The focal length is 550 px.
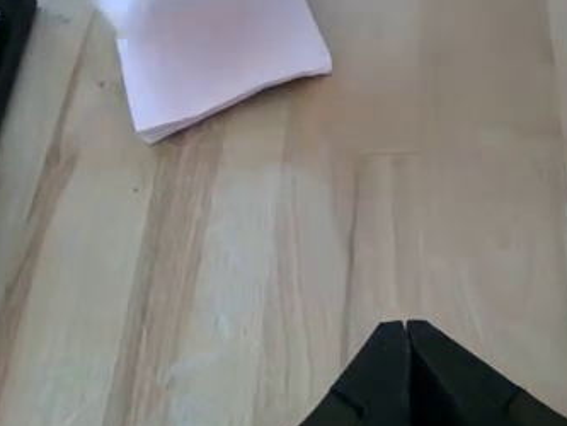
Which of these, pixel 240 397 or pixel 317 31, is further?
pixel 317 31

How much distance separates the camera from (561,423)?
61 millimetres

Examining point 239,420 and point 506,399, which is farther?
point 239,420

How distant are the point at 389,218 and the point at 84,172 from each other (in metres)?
0.116

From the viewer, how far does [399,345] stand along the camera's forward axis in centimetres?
9.0

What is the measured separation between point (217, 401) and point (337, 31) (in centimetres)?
14.2

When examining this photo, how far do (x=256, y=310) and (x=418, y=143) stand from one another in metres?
0.077

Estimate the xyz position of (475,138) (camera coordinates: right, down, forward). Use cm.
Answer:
(6.4, -2.5, 17.9)

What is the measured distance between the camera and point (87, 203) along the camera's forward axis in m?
0.209

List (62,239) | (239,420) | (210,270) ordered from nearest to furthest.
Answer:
(239,420)
(210,270)
(62,239)

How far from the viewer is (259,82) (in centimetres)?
20.9

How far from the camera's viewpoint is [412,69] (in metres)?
0.199

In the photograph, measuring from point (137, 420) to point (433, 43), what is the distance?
0.162 m

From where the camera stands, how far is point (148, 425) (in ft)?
0.543

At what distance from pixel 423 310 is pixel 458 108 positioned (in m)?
0.073

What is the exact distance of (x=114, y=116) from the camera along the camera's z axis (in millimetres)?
225

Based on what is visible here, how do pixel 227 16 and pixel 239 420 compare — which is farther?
pixel 227 16

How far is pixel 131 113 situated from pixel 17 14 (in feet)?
0.279

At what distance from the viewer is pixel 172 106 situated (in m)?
0.213

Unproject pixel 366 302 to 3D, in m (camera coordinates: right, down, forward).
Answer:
(0.025, 0.027, 0.164)

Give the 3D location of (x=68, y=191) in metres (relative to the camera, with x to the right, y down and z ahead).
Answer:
(-0.078, -0.007, 0.213)

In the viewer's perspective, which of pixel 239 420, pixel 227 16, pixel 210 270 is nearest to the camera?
pixel 239 420

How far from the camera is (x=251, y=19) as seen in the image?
0.737 feet
